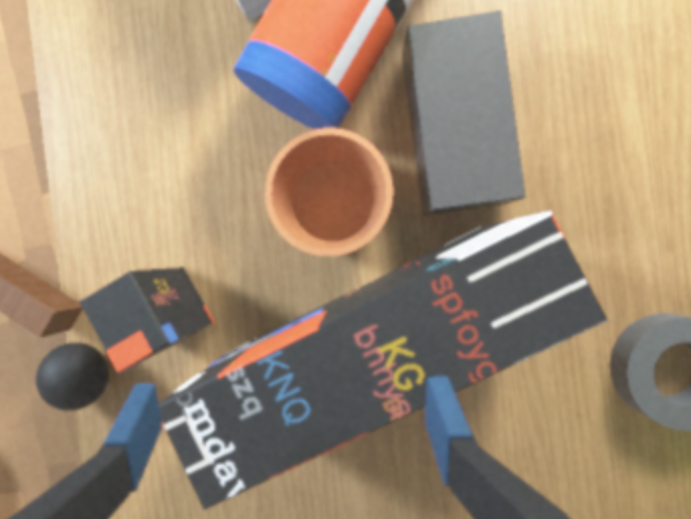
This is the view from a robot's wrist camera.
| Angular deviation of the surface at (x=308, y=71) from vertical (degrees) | 71 |
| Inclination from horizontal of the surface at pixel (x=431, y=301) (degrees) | 0 |
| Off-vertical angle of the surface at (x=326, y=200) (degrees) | 90 |
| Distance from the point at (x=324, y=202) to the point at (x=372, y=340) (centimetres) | 12 |
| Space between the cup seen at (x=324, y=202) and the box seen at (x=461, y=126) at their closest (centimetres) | 2 |
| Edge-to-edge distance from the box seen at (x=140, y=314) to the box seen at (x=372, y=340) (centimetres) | 2 |
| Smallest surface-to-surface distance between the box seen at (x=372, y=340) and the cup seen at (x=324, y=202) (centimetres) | 2 |
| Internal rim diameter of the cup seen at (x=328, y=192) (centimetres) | 6 |
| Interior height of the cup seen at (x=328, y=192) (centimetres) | 4 |
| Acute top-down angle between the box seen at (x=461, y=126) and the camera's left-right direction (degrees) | 83 |
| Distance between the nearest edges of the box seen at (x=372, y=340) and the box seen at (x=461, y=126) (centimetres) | 1 |
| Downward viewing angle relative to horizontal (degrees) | 88 |
